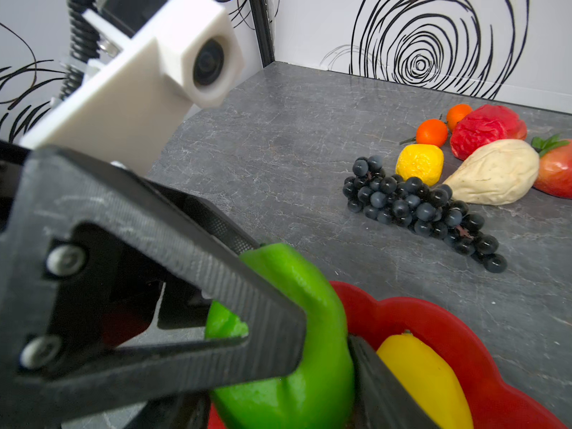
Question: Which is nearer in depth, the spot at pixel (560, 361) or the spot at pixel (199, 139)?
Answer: spot at pixel (560, 361)

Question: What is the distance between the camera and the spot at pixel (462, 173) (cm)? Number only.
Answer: 29.1

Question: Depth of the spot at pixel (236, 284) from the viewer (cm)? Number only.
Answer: 6.1

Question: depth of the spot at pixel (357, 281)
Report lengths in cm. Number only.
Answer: 27.3

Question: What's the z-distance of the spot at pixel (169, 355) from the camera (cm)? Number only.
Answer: 6.0

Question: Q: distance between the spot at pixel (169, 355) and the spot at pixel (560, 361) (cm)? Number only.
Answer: 30.8

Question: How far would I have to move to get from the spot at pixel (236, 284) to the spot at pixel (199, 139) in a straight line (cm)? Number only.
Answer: 51.1

